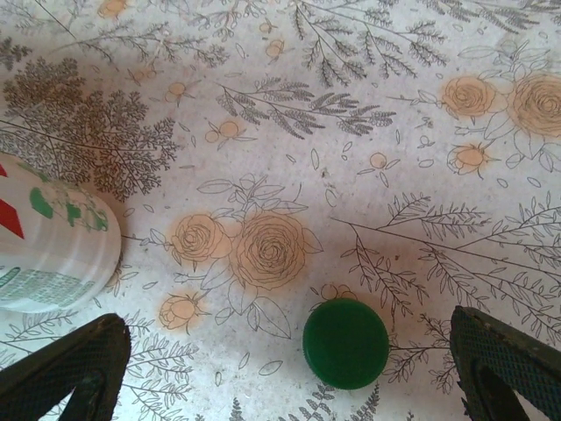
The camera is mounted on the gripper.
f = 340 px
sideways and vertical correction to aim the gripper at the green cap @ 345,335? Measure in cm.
right 2.7 cm, down 4.6 cm

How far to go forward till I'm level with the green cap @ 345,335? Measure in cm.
4.1 cm

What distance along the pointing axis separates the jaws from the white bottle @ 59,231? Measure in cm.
5.4 cm

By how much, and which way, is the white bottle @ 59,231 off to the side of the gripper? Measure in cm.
left 9.8 cm

